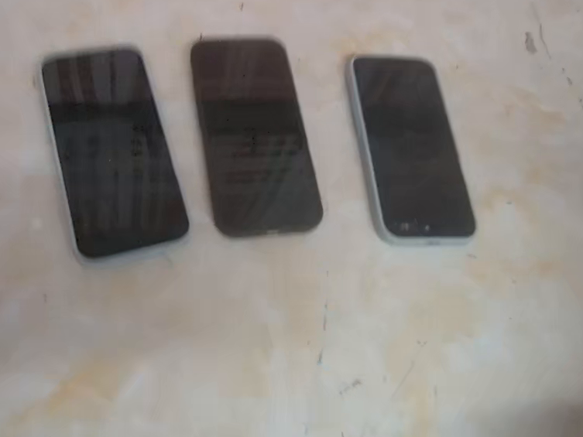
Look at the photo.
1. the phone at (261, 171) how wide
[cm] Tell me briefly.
The breadth of the phone at (261, 171) is about 7 centimeters.
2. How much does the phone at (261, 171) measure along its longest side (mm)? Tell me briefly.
The physical length of the phone at (261, 171) comes to roughly 146 millimeters.
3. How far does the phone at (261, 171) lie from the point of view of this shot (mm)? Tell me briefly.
From the lens, the phone at (261, 171) is about 355 millimeters away.
